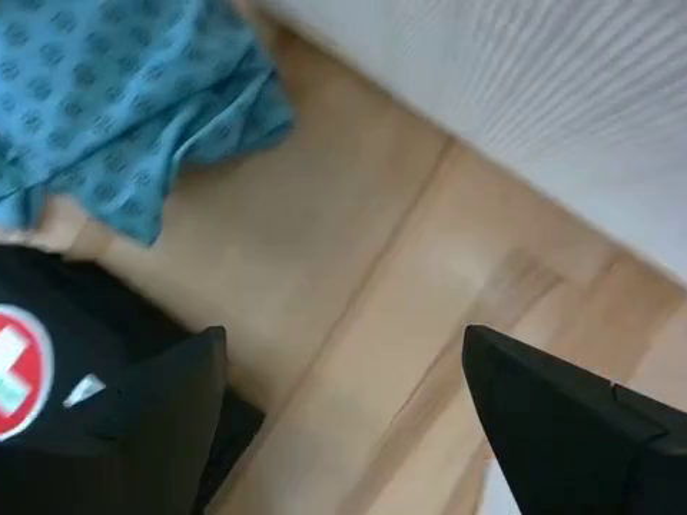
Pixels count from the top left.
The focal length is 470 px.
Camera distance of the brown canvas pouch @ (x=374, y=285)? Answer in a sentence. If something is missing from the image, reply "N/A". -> N/A
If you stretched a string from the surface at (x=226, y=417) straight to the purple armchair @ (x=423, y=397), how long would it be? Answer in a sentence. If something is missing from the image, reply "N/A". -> N/A
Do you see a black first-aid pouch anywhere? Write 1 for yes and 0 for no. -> 1
